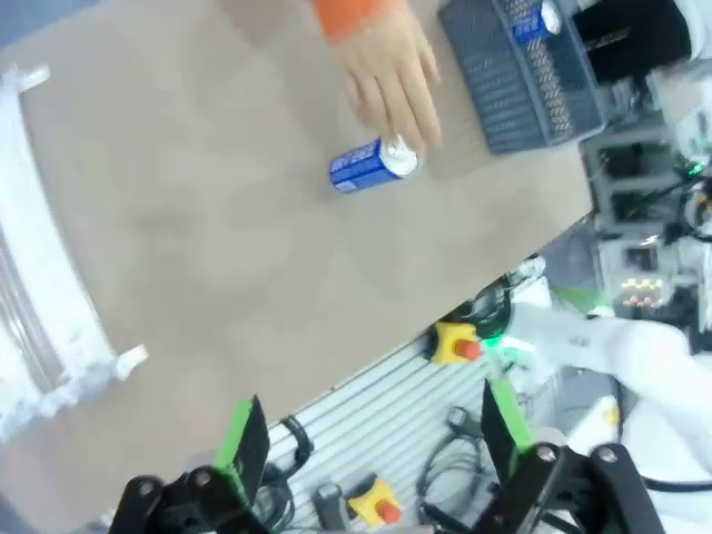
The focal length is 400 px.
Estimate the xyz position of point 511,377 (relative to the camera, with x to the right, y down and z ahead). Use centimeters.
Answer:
(34.7, 21.2, 88.7)

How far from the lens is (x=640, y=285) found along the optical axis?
8.239 ft

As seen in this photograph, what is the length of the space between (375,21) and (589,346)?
2.147ft

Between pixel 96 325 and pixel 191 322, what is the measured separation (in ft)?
0.376

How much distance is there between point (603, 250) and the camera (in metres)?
2.691

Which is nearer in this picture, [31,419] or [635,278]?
[31,419]

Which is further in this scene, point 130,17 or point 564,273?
point 564,273

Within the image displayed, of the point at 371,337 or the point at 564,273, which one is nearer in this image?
the point at 371,337

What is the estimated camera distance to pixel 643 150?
7.348 feet

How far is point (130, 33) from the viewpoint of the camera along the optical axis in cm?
36.2

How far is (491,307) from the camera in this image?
854mm

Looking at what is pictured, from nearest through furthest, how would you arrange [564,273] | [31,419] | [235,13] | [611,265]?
[31,419] < [235,13] < [564,273] < [611,265]

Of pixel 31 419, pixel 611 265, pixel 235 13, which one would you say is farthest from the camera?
pixel 611 265

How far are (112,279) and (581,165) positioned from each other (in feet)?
3.014

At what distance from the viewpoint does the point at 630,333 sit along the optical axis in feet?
1.889

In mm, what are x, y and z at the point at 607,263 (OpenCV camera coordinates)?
(1874, -187, 2693)

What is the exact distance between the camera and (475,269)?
2.121 feet

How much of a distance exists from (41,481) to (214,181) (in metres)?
0.440

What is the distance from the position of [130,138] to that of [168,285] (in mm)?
177

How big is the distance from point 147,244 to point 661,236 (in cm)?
290.8

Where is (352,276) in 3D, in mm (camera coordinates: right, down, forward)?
(-15, -15, 537)

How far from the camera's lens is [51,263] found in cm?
34.8

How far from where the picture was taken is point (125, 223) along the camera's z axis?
15.45 inches
